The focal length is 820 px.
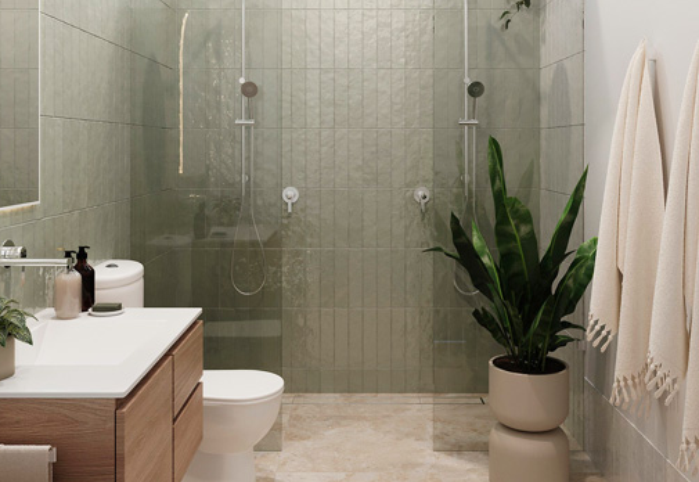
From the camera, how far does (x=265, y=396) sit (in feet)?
9.40

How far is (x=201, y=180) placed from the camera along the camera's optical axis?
11.3 ft

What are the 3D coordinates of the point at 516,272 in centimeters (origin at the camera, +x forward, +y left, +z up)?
(316, -65, -12)

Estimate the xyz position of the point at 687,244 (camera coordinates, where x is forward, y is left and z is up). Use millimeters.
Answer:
(2190, -903, -9)

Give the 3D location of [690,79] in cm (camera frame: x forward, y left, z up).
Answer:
(216, -90, 43)

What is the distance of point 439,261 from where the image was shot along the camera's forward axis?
12.1ft

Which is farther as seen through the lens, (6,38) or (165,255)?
(165,255)

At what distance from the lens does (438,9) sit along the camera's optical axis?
11.7 ft

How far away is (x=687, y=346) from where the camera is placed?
2.25 metres

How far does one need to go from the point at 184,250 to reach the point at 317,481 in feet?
3.62

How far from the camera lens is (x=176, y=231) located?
3481mm

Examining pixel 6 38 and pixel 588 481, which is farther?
pixel 588 481

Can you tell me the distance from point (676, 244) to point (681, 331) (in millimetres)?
238

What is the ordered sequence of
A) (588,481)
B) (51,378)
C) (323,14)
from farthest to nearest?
(323,14), (588,481), (51,378)

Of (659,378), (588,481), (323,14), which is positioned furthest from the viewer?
(323,14)

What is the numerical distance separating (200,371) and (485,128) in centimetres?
171

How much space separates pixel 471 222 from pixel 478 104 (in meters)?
0.51

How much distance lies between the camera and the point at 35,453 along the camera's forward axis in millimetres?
1617

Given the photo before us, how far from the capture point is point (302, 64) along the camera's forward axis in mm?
4375

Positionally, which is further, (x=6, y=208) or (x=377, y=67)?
(x=377, y=67)

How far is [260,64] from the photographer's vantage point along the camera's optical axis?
3.43 meters

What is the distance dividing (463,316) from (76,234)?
1667 millimetres

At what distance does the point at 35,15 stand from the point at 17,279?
0.81 meters
